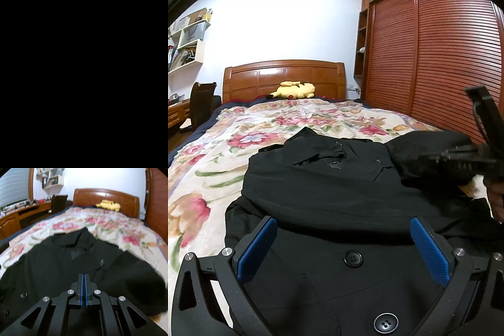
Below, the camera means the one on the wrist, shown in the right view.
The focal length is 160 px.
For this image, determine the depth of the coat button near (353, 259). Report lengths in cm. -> 16.3
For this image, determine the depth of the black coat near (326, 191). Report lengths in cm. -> 27.2
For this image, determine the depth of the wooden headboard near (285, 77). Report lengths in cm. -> 145.8
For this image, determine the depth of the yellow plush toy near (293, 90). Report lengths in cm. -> 138.1
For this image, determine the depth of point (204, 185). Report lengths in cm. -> 27.6
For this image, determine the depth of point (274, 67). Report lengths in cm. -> 138.6
